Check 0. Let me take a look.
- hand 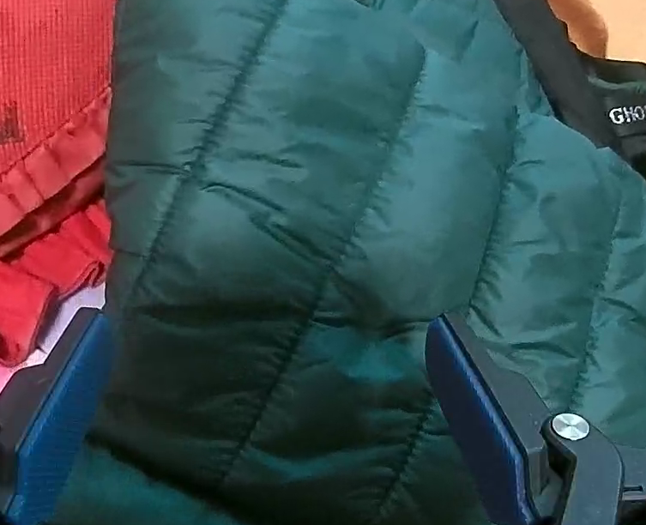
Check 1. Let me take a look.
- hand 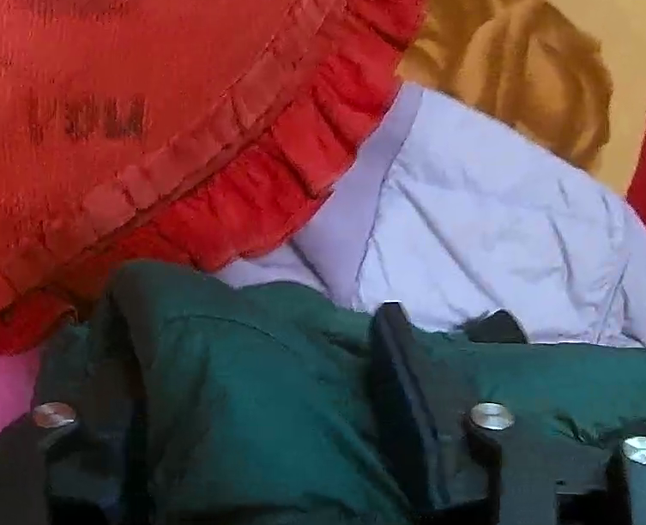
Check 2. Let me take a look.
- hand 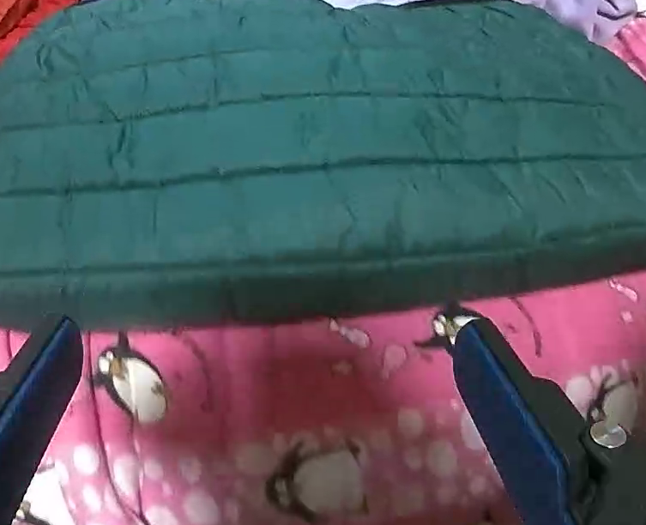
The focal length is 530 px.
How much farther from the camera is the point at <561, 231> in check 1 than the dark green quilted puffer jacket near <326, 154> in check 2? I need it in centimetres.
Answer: 4.4 cm
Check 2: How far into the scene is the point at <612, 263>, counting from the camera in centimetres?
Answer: 28.1 cm
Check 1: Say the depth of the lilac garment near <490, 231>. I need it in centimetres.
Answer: 27.7 cm
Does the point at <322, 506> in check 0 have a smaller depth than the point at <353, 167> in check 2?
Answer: yep
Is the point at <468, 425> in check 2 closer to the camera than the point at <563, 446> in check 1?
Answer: nope
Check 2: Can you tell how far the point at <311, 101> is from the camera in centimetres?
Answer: 26.2 cm
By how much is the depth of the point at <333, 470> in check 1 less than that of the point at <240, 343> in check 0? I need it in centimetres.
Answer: 4.6 cm
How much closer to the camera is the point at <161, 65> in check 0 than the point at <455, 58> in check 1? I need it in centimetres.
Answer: 14.7 cm
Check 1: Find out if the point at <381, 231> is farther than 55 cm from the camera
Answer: nope
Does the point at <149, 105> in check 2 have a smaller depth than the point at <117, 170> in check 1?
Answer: nope
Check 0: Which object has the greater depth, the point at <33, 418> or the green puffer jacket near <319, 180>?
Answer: the green puffer jacket near <319, 180>
